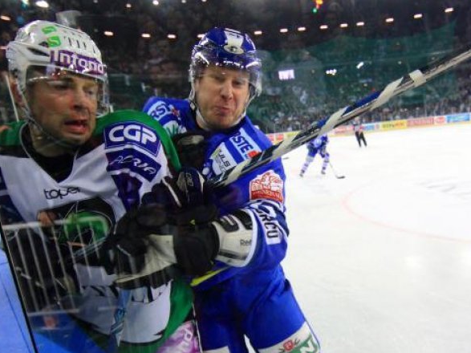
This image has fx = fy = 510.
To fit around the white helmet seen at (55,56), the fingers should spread 0.22 m.
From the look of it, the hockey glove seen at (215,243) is 1.43 m from the camera.
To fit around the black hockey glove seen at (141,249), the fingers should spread 0.21 m.
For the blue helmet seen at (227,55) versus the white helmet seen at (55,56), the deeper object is the blue helmet.
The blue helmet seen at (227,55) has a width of 0.23 m.
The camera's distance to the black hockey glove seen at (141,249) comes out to 1.24 m.
